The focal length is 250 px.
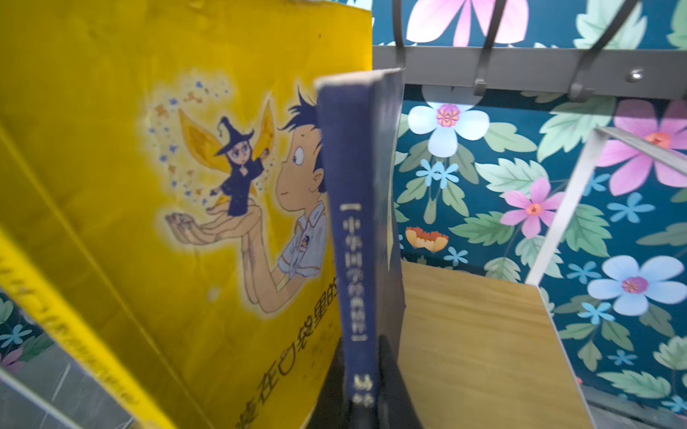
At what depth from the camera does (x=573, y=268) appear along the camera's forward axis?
0.299m

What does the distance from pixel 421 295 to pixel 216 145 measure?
22.1cm

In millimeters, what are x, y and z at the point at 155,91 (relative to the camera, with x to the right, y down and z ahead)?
(-44, -27, 60)

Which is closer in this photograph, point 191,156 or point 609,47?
point 191,156

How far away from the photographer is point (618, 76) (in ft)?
0.578

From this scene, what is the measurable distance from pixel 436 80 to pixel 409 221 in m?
0.188

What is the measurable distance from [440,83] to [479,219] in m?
0.178

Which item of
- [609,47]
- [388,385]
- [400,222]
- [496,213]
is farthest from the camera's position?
[400,222]

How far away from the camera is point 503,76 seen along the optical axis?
20.6cm

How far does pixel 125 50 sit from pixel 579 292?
45.9cm

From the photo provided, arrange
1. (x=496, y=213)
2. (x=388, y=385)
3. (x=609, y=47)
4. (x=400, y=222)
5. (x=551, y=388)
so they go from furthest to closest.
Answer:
(x=400, y=222) > (x=496, y=213) > (x=609, y=47) > (x=551, y=388) > (x=388, y=385)

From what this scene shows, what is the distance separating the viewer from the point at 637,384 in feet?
1.090

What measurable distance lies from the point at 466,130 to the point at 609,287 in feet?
0.864

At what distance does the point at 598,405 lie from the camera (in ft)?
1.107

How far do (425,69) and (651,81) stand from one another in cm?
17.3

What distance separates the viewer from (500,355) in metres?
0.190

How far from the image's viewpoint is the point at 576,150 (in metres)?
0.242

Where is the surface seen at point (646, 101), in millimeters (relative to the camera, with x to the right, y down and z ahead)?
(277, -97, 202)

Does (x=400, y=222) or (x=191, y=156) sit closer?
(x=191, y=156)

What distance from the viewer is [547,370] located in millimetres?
179

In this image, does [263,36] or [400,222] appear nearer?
[263,36]

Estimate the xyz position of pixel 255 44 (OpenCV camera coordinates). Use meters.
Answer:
(-0.027, -0.050, 0.078)

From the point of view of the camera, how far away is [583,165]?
17.9 cm
